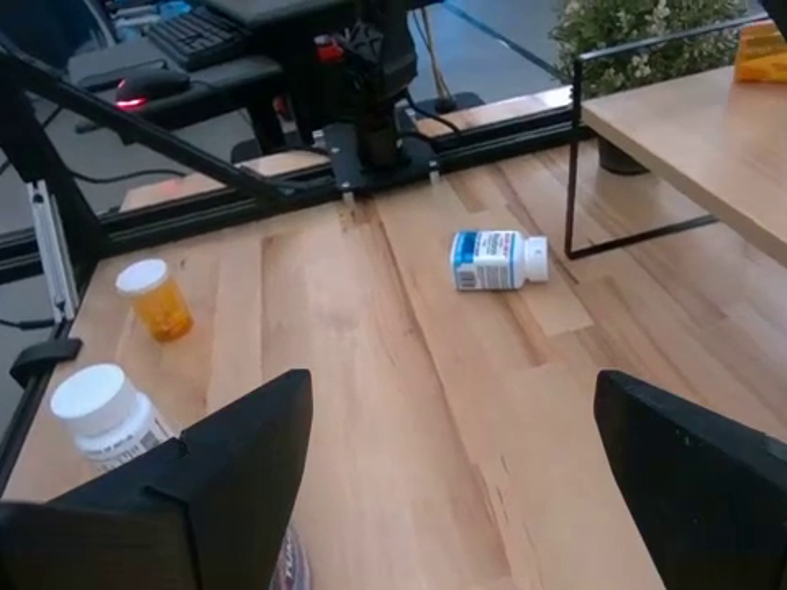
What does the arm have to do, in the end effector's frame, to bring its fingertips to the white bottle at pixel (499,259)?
right by 0.065 meters, then down by 0.073 meters, then forward by 0.343 meters

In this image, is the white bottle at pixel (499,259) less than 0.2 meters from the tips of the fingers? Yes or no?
no

